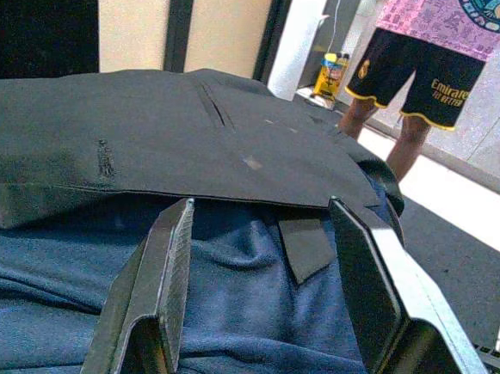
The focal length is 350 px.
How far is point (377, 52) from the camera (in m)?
1.02
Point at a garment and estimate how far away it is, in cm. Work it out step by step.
Location: (447, 75)
Opposite edges: (361, 60), (467, 96)
Size in the image = √((467 - 361)² + (96 - 60)²) = 112 px
True size ≈ 30.4 cm
Depth = focal length × true size / size in the image = 350 × 30.4 / 112 = 95.0 cm
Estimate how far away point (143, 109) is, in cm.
23.0
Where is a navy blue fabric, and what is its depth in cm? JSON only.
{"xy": [28, 287], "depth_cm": 12.4}
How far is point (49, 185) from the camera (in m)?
0.15
